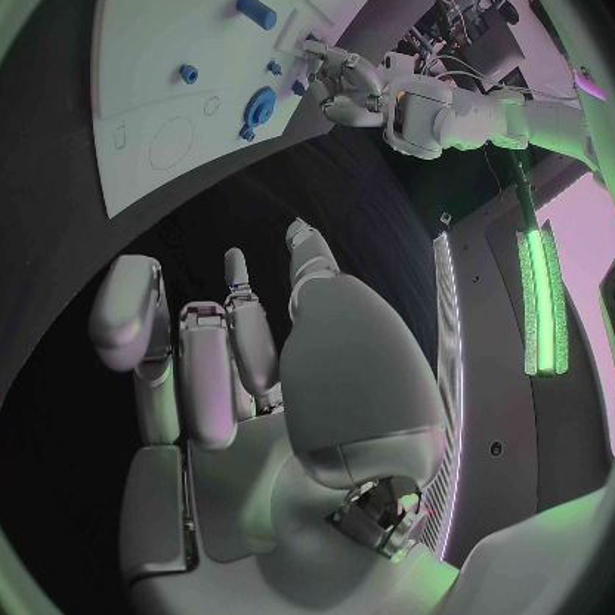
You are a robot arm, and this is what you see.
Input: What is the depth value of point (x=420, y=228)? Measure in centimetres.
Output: 248.1 cm
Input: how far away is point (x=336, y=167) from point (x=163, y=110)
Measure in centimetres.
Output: 155.8 cm
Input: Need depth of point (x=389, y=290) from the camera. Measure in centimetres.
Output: 135.6 cm
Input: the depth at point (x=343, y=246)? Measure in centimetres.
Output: 115.9 cm
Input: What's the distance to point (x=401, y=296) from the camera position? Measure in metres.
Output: 1.449 m
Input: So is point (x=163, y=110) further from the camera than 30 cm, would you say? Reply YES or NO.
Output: NO
